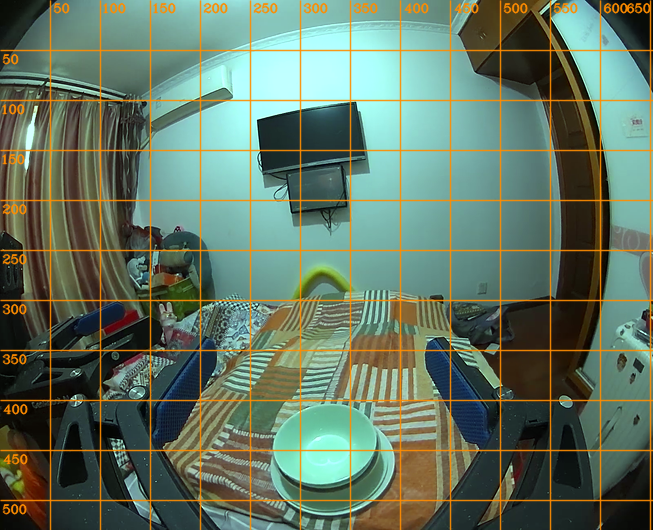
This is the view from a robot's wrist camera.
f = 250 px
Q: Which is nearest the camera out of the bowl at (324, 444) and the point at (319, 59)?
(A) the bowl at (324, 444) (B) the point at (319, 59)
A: A
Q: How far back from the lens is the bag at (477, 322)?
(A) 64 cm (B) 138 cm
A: B
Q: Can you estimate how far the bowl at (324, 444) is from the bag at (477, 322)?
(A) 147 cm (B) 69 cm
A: A
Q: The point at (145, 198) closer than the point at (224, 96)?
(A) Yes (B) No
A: B
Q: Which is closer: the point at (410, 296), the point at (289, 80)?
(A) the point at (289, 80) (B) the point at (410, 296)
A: B
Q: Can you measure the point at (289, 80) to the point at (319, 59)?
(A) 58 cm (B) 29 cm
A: B
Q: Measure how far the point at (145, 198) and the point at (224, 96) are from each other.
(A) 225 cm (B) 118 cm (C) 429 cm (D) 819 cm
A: B
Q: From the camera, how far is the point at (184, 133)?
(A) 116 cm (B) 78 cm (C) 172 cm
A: C
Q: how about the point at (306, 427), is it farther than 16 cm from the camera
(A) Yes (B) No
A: A
